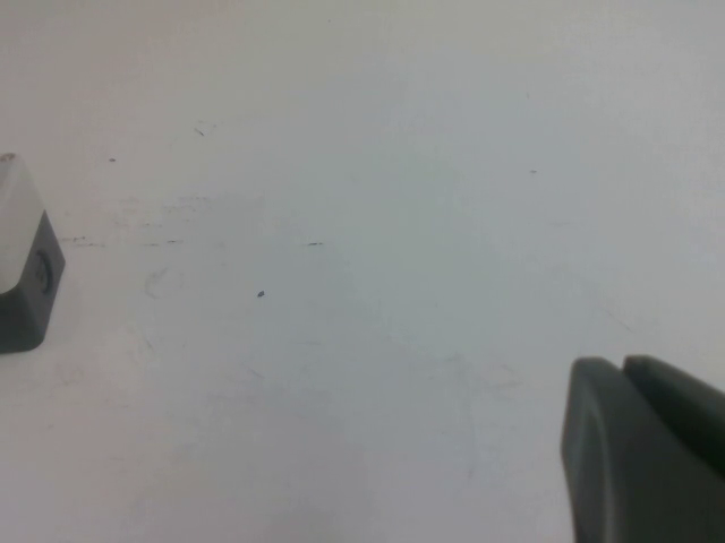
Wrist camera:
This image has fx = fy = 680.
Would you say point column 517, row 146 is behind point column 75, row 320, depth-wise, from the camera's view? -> Yes
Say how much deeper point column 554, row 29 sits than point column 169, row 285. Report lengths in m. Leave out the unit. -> 0.225
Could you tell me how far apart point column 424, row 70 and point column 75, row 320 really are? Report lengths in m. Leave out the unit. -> 0.328
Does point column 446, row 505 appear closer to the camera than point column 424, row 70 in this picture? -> Yes
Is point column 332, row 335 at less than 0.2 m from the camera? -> No
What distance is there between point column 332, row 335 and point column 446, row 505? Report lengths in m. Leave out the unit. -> 0.098
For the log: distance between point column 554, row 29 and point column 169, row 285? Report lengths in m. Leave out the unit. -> 0.405
